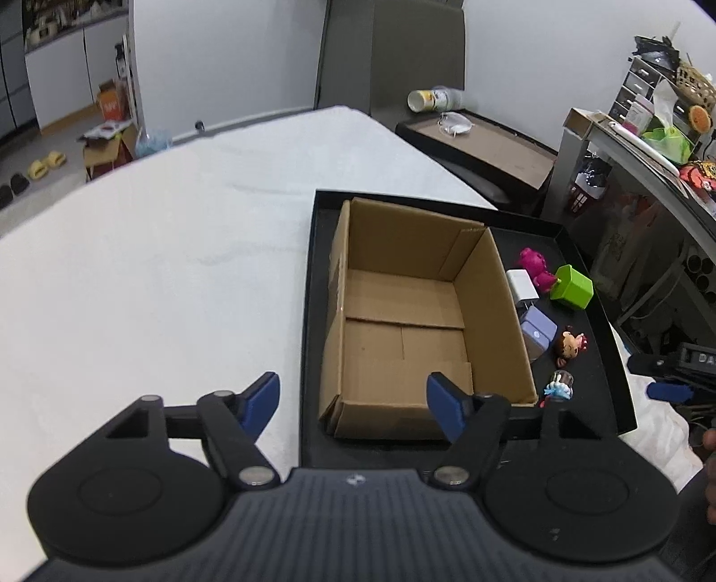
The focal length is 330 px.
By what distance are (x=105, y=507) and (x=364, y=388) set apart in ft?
0.910

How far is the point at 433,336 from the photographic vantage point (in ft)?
1.186

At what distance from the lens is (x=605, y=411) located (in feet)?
1.113

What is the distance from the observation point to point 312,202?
1.606ft

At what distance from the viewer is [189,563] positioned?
34 millimetres

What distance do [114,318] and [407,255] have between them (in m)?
0.360

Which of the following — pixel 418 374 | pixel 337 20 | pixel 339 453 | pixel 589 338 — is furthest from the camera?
pixel 337 20

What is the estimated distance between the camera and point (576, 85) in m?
0.647

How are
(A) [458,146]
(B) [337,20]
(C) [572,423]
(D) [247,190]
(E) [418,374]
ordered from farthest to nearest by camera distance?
1. (B) [337,20]
2. (A) [458,146]
3. (D) [247,190]
4. (E) [418,374]
5. (C) [572,423]

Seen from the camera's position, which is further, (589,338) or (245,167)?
(245,167)

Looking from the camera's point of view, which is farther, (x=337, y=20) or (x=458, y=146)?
(x=337, y=20)

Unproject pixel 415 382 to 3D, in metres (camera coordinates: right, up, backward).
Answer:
(0.061, -0.081, -0.318)

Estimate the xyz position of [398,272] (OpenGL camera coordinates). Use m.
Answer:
(0.054, 0.033, -0.400)

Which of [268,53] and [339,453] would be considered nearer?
[339,453]

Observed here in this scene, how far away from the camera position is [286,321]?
0.356 metres

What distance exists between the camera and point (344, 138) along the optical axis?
0.629m

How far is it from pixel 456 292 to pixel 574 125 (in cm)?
34.8

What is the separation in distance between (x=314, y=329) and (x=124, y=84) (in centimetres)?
198.4

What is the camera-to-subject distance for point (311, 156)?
1.876ft

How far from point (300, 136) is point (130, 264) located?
42.0 cm

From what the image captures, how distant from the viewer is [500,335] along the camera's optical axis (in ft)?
0.959

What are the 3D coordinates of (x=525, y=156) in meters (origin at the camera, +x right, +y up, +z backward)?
(0.492, 0.412, -0.800)

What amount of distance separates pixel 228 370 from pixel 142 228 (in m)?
0.276
